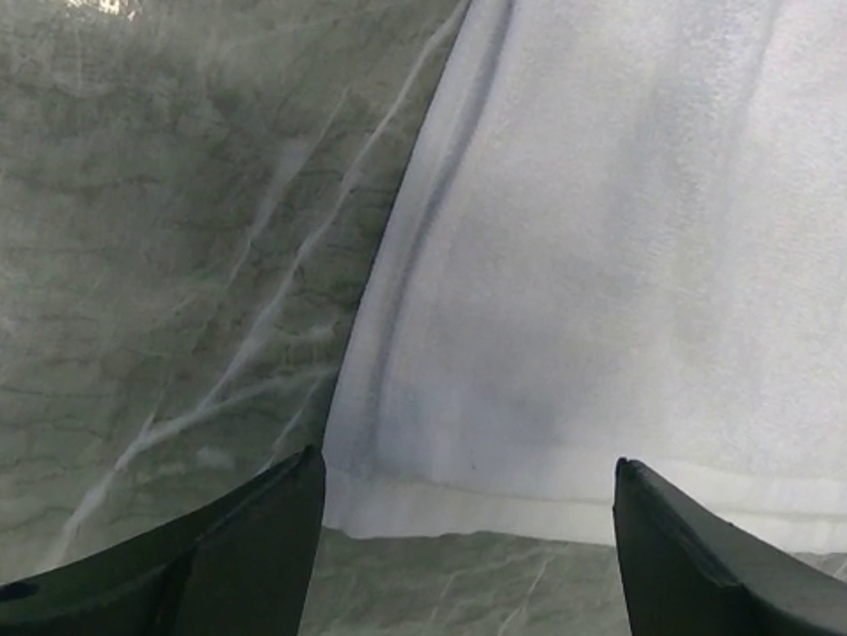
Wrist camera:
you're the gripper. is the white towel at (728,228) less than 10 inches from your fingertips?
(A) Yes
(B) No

A

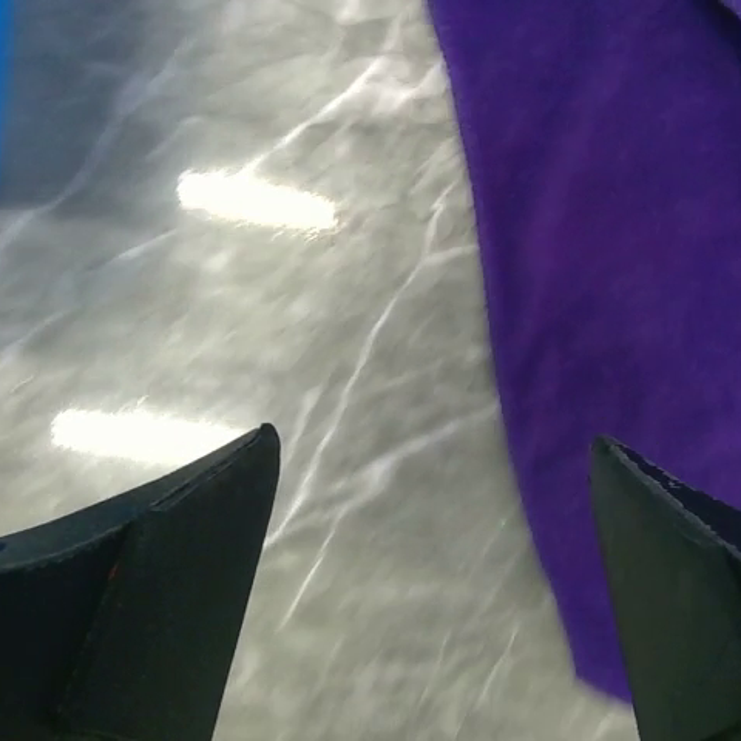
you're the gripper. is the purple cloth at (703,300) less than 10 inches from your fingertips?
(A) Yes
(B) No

A

